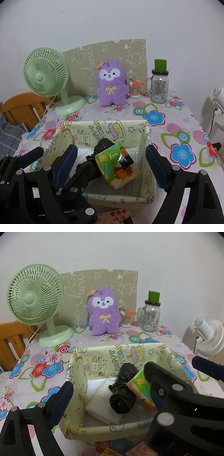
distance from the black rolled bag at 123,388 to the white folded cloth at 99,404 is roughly 53 millimetres
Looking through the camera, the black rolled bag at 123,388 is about 172 millimetres away.
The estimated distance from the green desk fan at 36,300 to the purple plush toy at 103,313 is 261 millimetres.
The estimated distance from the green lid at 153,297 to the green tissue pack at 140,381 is 376 millimetres.
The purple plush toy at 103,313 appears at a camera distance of 423 millimetres.
